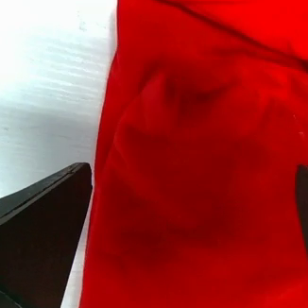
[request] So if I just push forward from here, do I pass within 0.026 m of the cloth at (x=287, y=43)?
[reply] No.
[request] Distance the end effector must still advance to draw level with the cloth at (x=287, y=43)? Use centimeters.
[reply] 7.1
